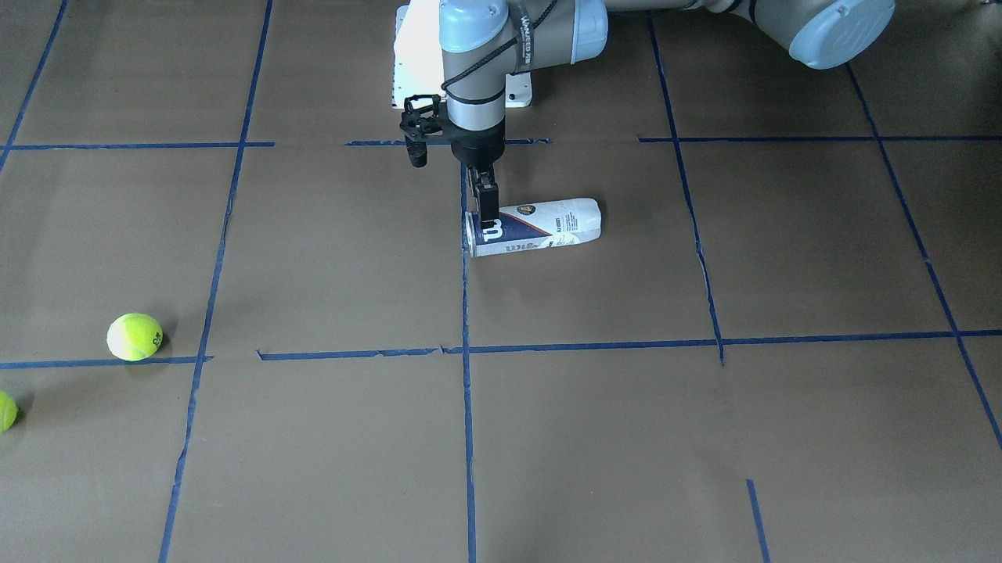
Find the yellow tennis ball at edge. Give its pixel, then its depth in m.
(9, 408), 0.740 m
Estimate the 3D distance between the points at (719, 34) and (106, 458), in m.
1.323
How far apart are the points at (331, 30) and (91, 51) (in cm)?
45.6
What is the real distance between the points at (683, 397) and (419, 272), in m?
0.456
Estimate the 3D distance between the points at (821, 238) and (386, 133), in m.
0.802
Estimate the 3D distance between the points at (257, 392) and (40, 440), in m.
0.293
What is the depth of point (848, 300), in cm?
89.7
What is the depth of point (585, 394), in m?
0.812
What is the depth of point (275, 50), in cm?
106.5
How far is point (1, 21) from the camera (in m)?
1.064
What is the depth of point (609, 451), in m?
0.779
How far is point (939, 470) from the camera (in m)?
0.787
